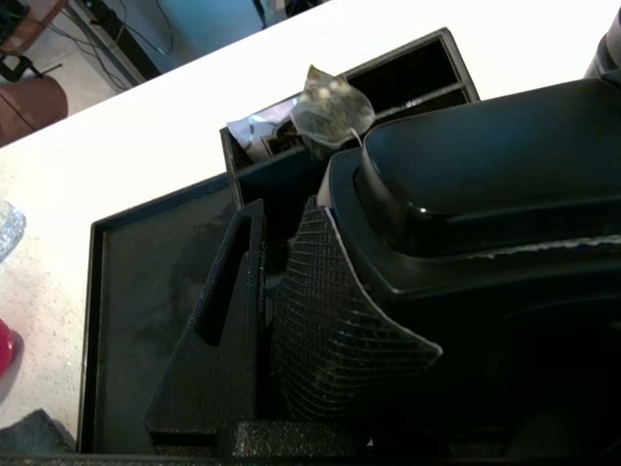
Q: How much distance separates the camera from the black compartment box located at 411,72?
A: 27.8 cm
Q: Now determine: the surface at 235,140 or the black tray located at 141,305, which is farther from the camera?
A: the black tray located at 141,305
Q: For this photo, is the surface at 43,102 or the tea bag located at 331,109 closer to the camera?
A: the tea bag located at 331,109
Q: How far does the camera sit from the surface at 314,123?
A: 24.8 cm
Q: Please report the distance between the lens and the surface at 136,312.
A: 36.5 cm
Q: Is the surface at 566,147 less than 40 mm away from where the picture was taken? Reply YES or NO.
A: NO
